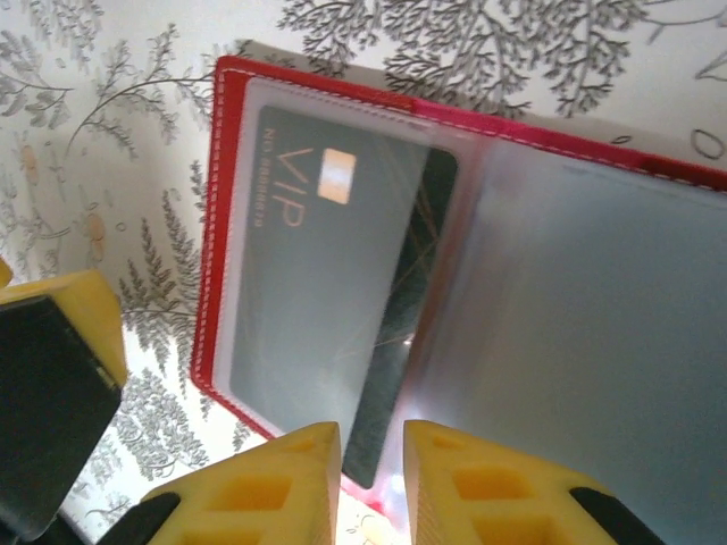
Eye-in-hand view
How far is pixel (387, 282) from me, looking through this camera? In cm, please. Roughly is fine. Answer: 10 cm
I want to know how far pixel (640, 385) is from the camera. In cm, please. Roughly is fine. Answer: 8 cm
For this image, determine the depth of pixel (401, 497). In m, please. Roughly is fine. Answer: 0.11 m
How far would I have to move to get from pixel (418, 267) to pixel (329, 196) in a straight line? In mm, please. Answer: 28 mm
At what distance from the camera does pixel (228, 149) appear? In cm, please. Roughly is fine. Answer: 12 cm
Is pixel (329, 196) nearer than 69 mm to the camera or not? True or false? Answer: false
